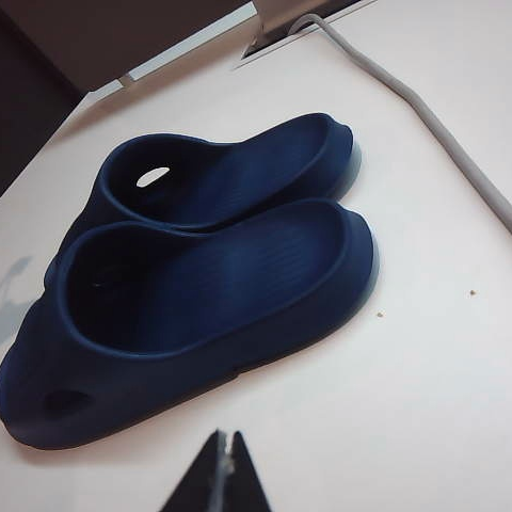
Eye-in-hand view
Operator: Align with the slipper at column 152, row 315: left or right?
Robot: Confirmed: left.
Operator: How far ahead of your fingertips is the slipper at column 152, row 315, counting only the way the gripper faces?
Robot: About 0.168 m, forward only.
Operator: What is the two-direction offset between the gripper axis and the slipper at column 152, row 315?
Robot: Go 0.068 m left and 0.103 m down.
